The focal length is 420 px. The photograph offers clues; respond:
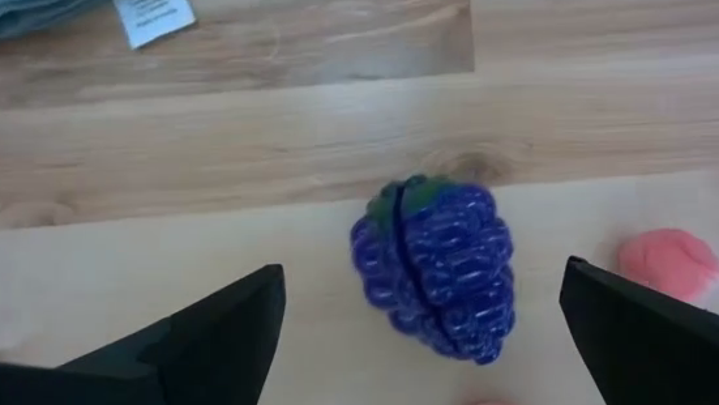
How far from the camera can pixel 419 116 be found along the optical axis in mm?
158

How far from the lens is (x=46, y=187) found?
0.160m

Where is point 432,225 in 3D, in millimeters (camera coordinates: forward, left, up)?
(115, -20, -6)

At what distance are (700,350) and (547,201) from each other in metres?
0.100

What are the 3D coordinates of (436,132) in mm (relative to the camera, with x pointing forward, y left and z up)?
(157, -29, 26)

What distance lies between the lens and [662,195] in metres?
0.155

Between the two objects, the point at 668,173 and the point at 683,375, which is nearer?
the point at 683,375

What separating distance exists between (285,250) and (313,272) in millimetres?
13

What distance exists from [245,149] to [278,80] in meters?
0.028

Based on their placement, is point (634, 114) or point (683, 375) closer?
point (683, 375)

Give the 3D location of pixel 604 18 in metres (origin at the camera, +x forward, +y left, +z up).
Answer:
(0.156, -0.094, 0.070)

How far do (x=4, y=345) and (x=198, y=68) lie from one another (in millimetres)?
125

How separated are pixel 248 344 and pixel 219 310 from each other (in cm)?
1.2

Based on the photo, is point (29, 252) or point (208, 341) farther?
point (29, 252)

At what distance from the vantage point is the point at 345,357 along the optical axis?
0.158 metres

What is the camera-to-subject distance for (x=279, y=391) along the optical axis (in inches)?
6.24

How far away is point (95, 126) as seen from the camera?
160mm

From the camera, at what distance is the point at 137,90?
0.160m

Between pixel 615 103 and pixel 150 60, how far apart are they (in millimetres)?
175

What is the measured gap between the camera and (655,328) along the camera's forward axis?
7.0 cm

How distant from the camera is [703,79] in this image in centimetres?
15.5
